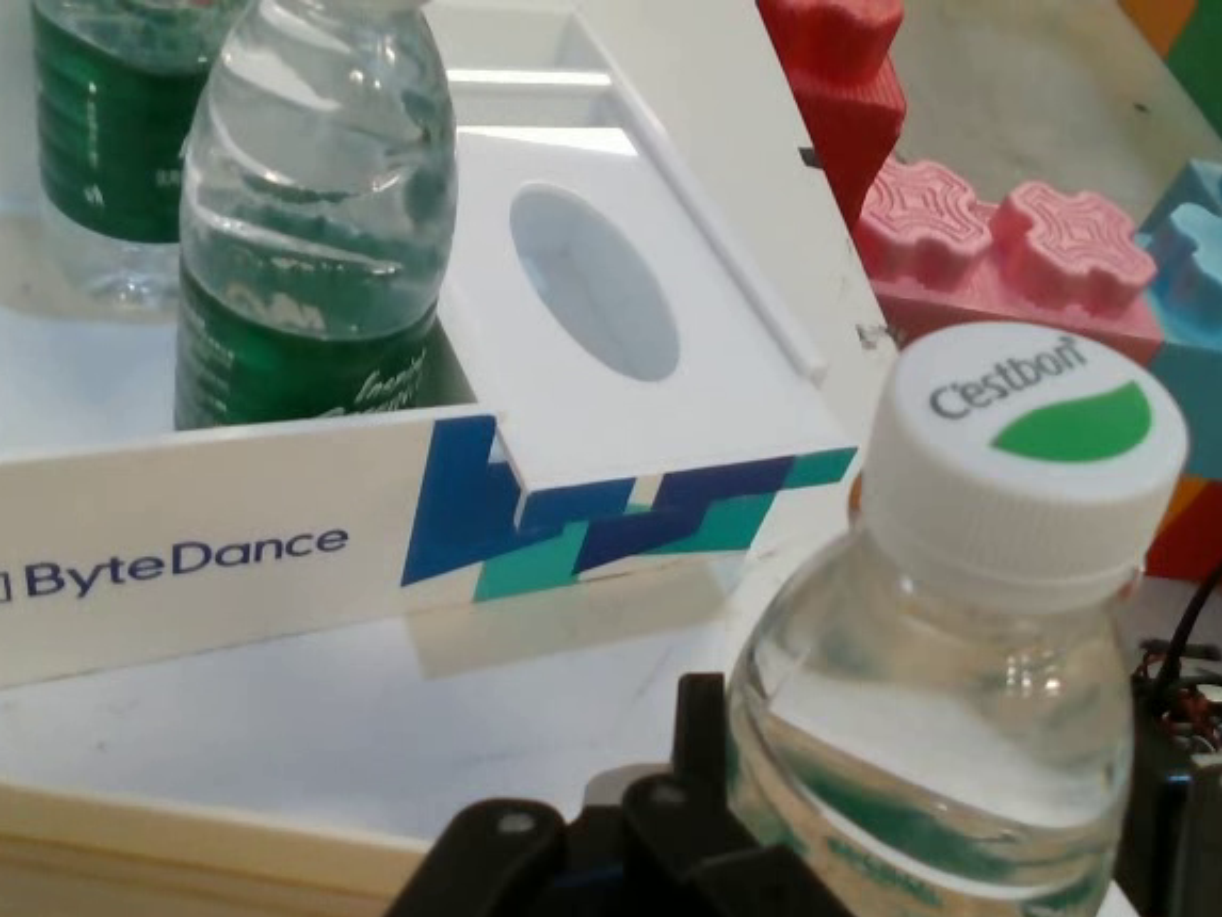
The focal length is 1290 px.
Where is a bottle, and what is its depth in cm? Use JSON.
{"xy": [323, 169], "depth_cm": 26.4}
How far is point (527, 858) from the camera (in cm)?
12.7
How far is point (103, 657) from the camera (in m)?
0.327
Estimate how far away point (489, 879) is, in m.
0.123
